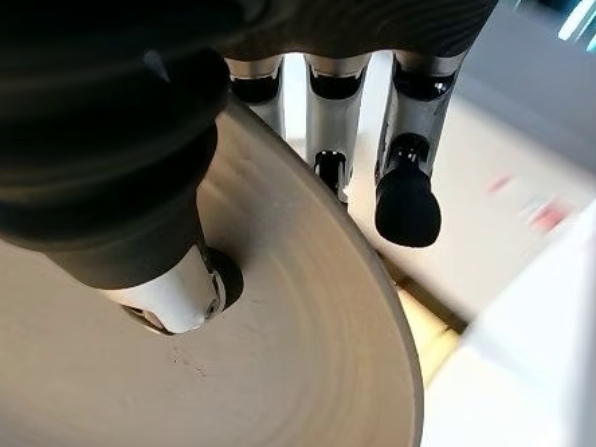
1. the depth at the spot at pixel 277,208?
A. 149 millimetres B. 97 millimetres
B.
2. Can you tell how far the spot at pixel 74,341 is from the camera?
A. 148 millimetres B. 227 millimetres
A.
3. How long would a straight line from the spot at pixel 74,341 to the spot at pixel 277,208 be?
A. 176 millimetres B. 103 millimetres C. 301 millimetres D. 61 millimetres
B.
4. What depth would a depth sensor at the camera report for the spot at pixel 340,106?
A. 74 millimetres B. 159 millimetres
B.
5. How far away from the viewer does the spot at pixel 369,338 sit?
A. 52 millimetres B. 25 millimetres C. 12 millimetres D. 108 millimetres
D.
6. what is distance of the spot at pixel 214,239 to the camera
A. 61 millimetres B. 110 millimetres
B.
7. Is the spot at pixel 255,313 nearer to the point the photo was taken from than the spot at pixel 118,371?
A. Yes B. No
A.
